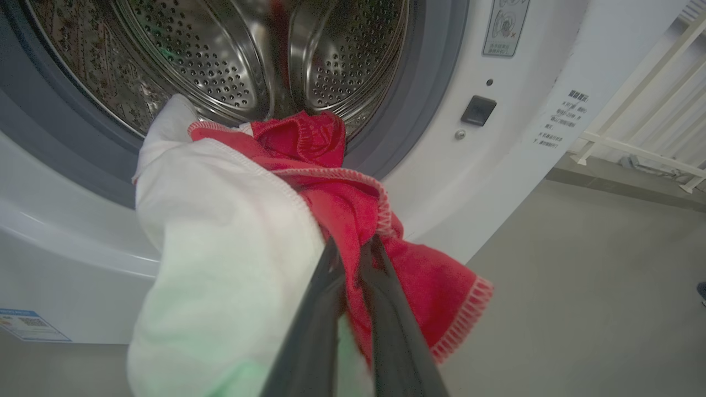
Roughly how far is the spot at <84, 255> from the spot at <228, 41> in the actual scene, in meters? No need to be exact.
Around 0.39 meters, point to point.
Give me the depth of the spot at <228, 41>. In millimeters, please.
456 millimeters, roughly.
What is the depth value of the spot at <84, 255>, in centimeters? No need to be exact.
Close to 25 centimeters.
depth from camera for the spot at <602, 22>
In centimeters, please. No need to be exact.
I'd estimate 16 centimeters.
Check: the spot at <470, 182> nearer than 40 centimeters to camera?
yes
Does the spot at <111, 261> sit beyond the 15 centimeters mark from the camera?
yes
